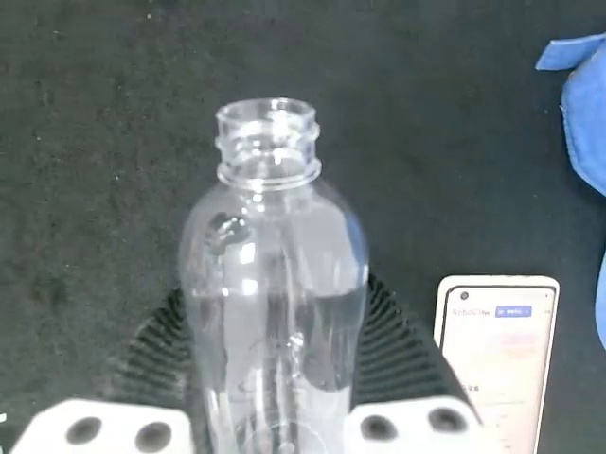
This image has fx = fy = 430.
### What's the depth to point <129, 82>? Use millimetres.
207 mm, roughly.

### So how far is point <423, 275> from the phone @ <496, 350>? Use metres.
It comes to 0.065 m.

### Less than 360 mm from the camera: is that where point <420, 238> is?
Yes.

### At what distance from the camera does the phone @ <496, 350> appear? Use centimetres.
The camera is 25.4 cm from the phone @ <496, 350>.

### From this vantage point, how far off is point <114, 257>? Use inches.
Point <114, 257> sits about 8.5 in away.

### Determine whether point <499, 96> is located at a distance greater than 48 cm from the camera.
No.

